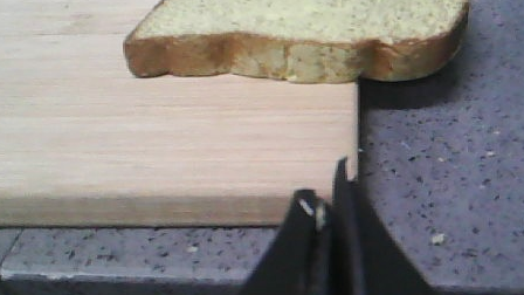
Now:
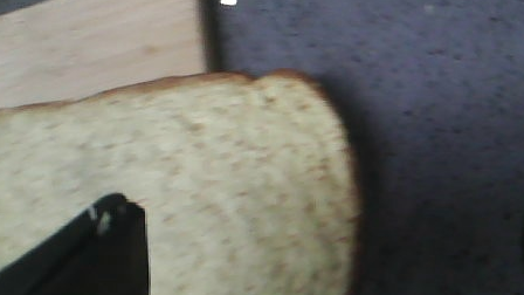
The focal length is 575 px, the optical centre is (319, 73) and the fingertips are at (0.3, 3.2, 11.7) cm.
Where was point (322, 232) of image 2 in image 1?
[438, 3]
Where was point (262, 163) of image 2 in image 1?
out of view
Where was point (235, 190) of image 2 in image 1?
out of view
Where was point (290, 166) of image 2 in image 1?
out of view
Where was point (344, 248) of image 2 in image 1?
[453, 10]
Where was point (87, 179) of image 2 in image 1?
out of view
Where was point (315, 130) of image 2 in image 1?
out of view
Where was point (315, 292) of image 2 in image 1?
[429, 19]
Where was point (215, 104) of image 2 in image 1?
out of view
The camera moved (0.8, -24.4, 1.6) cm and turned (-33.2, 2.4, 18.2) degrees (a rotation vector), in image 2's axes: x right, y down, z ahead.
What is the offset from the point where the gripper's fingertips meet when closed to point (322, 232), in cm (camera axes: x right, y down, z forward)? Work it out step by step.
Match in image 1: (438, 3)
Lens distortion: small
Corrected for the turn = (438, 3) rotated by (33.2, -2.4, -18.2) degrees = (345, -449)
Shift in y = -449 - 232 = -681 px
Pixels from centre = -449 - 73 = -522 px
Depth = (focal length · move down - pixels from centre · move ahead) / shift = (575 · (-24.4) - (-522) · 1.6) / (-681) = (-14030 - (-835.2)) / (-681) = -13194.8 / (-681) = 19.4 cm
Right of the camera = (x - centre x) · depth / focal length = (322 - 319) · 19.4 / 575 = 0.1 cm
Down from the camera = (y - centre y) · depth / focal length = (232 - 73) · 19.4 / 575 = 5.4 cm
Offset = (right, down, depth) - fingertips = (0.1, 5.4, 19.4) - (0.3, 3.2, 11.7) = (-0.2, 2.2, 7.7) cm
Between the fingers? no
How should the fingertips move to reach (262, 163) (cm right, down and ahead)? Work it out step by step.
Match in image 1: out of view, so can't triangulate
Depth by eye ≈ 20.5 cm
Right of the camera = (x - centre x) · depth / focal length = (262 - 319) · 20.5 / 575 = -2.0 cm
Down from the camera = (y - centre y) · depth / focal length = (163 - 73) · 20.5 / 575 = 3.2 cm
Offset = (right, down, depth) - fingertips = (-2.0, 3.2, 20.5) - (0.3, 3.2, 11.7) = (-2.3, 0.0, 8.8) cm
Between the fingers? no
